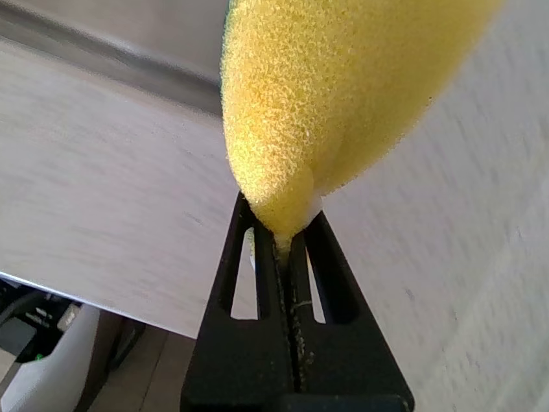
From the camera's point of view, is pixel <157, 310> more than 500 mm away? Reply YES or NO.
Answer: NO
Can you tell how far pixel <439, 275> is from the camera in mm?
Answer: 198 mm
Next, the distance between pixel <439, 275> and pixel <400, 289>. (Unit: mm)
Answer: 18 mm
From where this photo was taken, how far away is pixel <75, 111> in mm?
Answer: 170 mm
